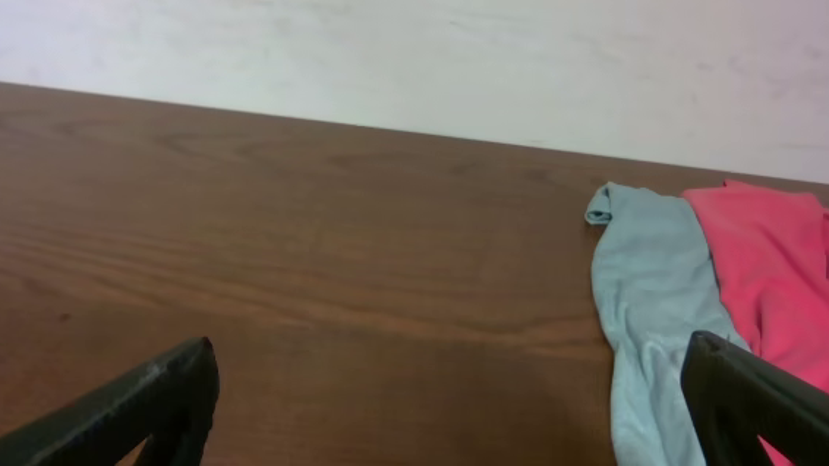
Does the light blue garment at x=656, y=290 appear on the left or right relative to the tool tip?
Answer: right
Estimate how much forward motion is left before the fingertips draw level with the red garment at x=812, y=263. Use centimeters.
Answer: around 27.4 centimeters
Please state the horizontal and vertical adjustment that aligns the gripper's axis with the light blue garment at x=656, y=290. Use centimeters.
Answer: 16.7 centimeters to the right, 15.2 centimeters down
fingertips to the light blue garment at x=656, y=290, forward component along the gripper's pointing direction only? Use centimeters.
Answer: around 24.4 centimeters
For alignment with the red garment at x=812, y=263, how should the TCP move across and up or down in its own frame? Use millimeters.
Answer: 311 millimeters to the right, 144 millimeters down
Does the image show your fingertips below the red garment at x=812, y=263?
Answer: yes
